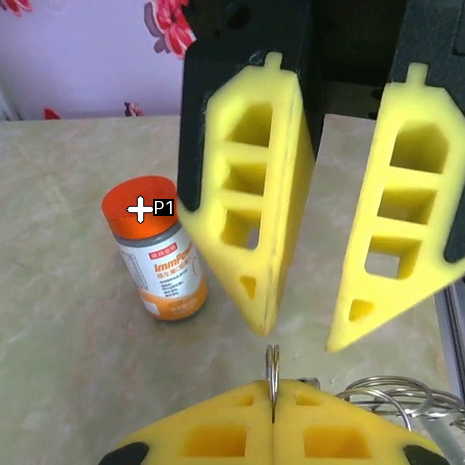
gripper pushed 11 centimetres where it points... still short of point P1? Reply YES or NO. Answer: YES.
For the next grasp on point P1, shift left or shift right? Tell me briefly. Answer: Left.
